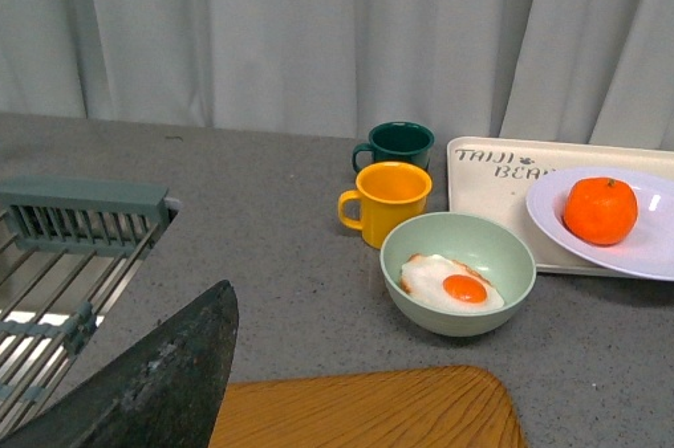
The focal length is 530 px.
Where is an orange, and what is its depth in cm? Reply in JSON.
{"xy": [601, 210], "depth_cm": 53.6}
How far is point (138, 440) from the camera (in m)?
0.07
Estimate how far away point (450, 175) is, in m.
0.67
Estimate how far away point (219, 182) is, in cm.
64.8
